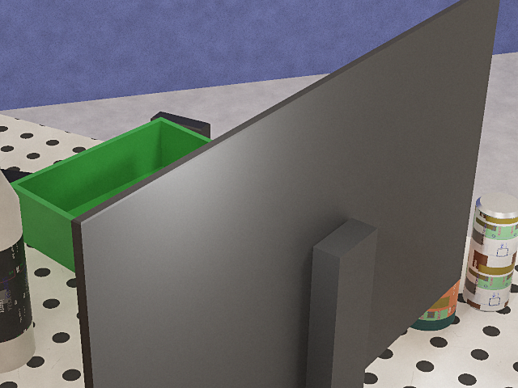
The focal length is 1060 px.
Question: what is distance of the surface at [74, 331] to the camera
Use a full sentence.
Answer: The surface at [74, 331] lies at roughly 1.180 m from the camera.

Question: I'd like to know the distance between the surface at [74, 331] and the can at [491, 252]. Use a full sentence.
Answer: As the crow flies, the surface at [74, 331] to the can at [491, 252] is 0.472 m.

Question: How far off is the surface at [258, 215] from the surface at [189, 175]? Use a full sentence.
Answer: The surface at [189, 175] and the surface at [258, 215] sit about 0.097 m from each other.

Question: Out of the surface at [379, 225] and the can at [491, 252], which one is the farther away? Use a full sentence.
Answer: Measured from the camera, the farther of the surface at [379, 225] and the can at [491, 252] is the can at [491, 252].

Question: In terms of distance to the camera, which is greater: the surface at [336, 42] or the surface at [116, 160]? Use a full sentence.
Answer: Between the surface at [336, 42] and the surface at [116, 160], the object deeper in the scene is the surface at [336, 42].

